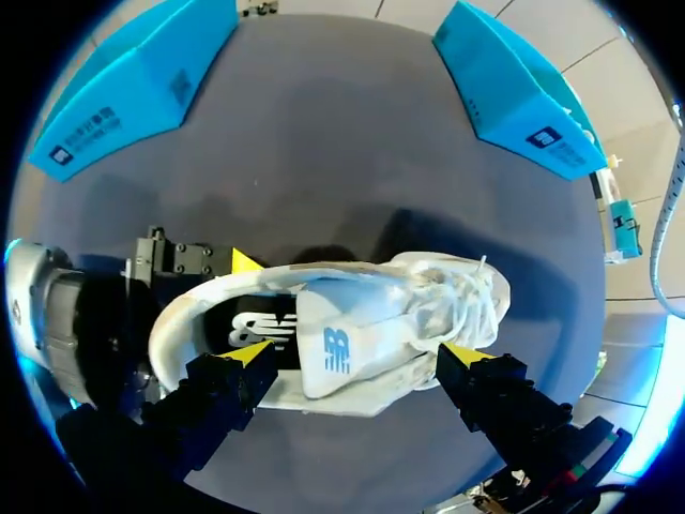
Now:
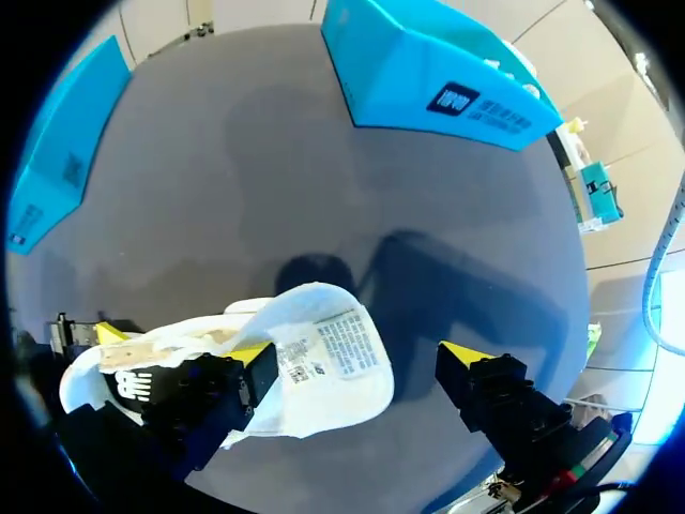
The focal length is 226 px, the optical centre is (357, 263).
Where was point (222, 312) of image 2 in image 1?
[383, 262]
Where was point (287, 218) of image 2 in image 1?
[441, 197]
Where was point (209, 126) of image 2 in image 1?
[364, 98]
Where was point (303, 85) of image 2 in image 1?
[435, 91]
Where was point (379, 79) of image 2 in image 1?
[510, 113]
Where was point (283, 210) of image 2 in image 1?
[438, 189]
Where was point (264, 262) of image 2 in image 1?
[424, 226]
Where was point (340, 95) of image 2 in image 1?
[463, 109]
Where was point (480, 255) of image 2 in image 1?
[544, 256]
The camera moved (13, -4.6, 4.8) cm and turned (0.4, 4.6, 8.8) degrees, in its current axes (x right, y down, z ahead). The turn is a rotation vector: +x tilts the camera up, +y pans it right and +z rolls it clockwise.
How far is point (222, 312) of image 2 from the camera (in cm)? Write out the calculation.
Match in image 1: (383, 262)
Lens distortion: too large to triangulate
Depth ≈ 17.4 cm
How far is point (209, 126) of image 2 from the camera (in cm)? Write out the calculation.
Match in image 1: (364, 98)
Lens distortion: too large to triangulate
Depth ≈ 18.4 cm
